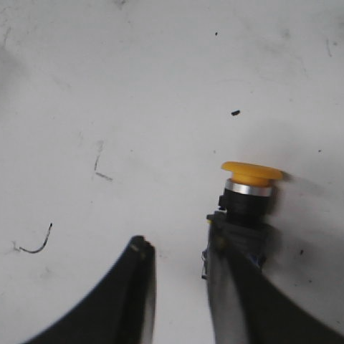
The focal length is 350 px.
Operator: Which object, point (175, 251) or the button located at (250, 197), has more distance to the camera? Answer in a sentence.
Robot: The more distant is point (175, 251).
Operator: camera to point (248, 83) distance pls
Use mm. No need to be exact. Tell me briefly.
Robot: 243 mm or so.
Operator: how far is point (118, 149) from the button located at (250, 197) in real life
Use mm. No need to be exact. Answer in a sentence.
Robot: My estimate is 116 mm.
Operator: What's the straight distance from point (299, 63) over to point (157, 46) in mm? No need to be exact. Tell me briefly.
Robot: Just about 105 mm.
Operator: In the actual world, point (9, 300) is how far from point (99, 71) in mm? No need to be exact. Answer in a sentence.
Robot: It comes to 215 mm.
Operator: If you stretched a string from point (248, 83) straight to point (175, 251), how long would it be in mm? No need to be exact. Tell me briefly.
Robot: Around 131 mm.
